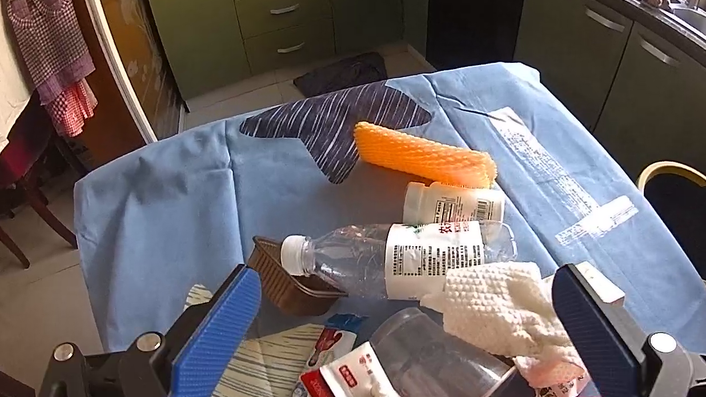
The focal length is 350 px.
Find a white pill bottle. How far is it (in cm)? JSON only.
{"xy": [454, 202], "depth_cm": 28.9}
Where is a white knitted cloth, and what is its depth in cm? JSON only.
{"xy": [499, 304], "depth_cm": 19.7}
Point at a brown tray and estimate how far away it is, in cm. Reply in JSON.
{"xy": [289, 283], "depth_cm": 21.8}
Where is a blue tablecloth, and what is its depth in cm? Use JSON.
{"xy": [151, 208], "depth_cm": 32.6}
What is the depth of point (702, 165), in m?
0.61
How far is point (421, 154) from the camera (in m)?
0.31
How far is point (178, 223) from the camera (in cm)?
31.7
